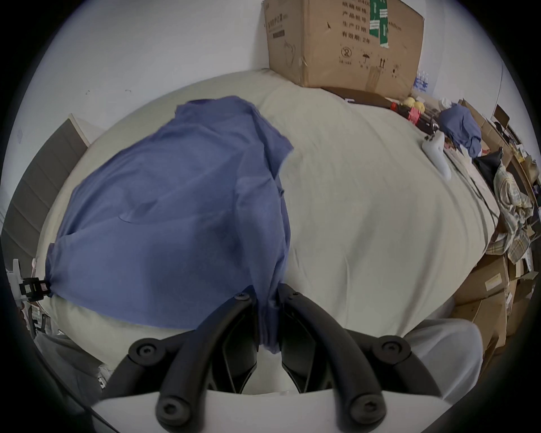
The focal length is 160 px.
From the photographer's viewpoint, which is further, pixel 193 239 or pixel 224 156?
pixel 224 156

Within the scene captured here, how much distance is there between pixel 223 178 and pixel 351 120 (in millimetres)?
272

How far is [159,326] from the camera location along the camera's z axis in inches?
4.15

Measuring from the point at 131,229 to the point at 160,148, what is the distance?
16.4 cm

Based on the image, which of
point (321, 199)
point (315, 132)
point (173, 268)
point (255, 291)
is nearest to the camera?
point (255, 291)

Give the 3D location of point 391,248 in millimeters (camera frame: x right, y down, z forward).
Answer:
(121, 31, 129)

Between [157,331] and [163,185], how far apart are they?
17.9 centimetres

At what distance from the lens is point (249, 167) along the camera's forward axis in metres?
0.177

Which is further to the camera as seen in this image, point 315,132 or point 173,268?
point 315,132

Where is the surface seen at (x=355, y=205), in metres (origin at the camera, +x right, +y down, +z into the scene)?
(0.091, -0.013, 0.157)

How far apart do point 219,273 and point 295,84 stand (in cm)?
60.6

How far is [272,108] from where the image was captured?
0.952 ft

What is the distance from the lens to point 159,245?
144mm

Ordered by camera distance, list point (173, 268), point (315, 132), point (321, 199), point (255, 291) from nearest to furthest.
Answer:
point (255, 291)
point (173, 268)
point (321, 199)
point (315, 132)

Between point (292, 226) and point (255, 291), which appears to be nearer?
point (255, 291)

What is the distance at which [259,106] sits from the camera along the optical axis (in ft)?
0.990

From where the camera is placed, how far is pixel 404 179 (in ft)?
0.566

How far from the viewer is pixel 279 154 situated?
19.0cm

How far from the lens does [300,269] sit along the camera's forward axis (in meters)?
0.128

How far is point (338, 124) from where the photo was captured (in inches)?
9.69

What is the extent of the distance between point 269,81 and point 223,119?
377 mm

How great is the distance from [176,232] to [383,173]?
0.876 ft

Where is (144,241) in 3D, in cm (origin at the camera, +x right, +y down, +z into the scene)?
(-14.4, 2.8, 14.6)
